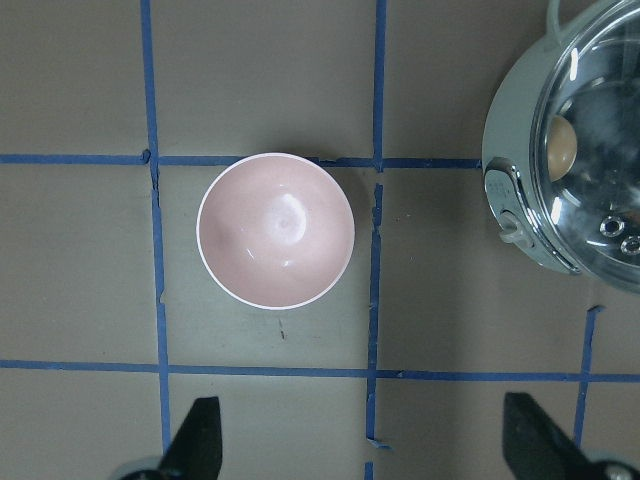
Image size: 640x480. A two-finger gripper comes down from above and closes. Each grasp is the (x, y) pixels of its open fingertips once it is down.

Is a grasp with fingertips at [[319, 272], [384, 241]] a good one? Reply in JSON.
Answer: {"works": false, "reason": "slips"}

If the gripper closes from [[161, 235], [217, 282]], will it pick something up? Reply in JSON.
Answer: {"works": false, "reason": "finger_hits_object"}

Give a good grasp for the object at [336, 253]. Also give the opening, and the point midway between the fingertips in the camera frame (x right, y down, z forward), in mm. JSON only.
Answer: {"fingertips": [[213, 173], [270, 221]], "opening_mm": 73, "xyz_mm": [-82, -42, 461]}

